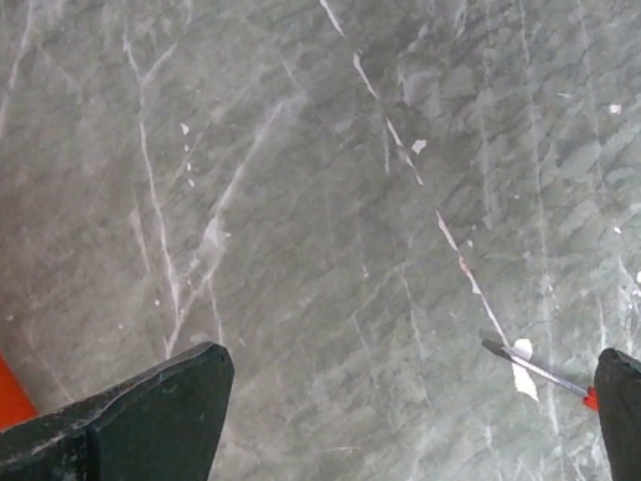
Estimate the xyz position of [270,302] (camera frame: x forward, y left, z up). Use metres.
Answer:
(0.350, 0.025, -0.034)

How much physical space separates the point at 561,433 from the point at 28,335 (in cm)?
29.0

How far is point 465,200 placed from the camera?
0.342 metres

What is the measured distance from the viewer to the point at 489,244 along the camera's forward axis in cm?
33.6

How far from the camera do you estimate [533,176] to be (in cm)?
33.8

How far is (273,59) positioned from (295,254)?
0.110 metres

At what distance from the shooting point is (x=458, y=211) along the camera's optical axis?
0.341 metres

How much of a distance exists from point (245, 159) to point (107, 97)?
0.275 feet

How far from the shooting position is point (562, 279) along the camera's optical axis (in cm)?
32.7

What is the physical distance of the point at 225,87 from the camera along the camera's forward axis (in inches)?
14.60

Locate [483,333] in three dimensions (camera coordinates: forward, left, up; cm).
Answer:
(33.0, -8.8, -5.0)

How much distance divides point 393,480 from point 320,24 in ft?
0.832

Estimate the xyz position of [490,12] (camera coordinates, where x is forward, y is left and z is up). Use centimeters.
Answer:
(35.4, -9.6, 12.9)

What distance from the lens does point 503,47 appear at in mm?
350

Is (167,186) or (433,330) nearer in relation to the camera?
(433,330)

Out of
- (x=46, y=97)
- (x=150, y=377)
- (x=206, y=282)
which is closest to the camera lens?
(x=150, y=377)

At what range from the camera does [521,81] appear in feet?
1.136

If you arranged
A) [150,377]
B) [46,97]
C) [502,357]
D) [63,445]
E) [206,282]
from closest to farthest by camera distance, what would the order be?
1. [63,445]
2. [150,377]
3. [502,357]
4. [206,282]
5. [46,97]

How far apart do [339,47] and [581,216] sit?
16.4cm

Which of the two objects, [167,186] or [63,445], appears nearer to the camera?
[63,445]

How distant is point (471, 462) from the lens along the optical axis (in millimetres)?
322

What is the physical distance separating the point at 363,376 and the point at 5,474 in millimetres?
267
